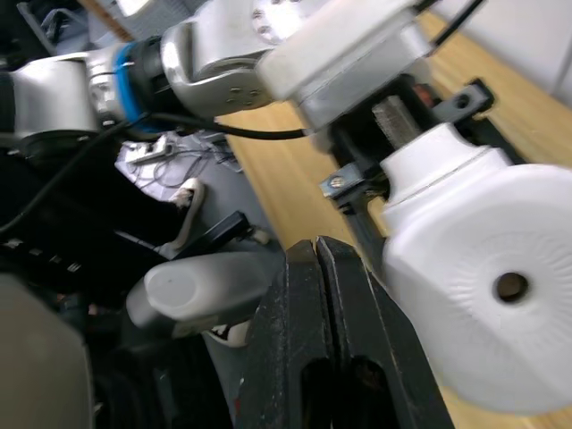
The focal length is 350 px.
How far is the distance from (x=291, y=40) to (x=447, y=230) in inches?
2.97

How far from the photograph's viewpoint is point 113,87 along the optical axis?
0.23 m

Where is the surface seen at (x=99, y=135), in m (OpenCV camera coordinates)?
(-0.126, -0.051, 0.236)

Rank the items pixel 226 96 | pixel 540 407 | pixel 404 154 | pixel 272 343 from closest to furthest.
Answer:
pixel 272 343 < pixel 540 407 < pixel 404 154 < pixel 226 96

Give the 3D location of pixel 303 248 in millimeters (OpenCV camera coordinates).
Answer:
(4, 9, 85)

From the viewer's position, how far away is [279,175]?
41.4cm

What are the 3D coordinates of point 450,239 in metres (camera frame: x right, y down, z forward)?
(0.041, 0.007, 0.086)

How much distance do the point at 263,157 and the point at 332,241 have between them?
361 millimetres

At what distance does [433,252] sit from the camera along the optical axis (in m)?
0.09

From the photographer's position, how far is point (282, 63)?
0.12 m

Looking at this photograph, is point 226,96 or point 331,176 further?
point 226,96

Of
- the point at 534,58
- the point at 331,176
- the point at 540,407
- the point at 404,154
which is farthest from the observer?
the point at 534,58

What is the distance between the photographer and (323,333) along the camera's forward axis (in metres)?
0.06

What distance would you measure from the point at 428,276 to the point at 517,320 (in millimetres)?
22

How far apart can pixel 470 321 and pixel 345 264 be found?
3.8 centimetres

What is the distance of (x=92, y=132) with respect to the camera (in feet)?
0.77

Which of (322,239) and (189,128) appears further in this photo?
(189,128)

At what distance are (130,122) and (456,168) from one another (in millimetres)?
207

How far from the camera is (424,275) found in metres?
0.09

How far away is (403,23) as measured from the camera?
10.8 cm

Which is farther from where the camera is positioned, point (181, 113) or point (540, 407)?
point (181, 113)

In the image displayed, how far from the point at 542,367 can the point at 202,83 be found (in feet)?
0.64

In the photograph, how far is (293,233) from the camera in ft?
1.25
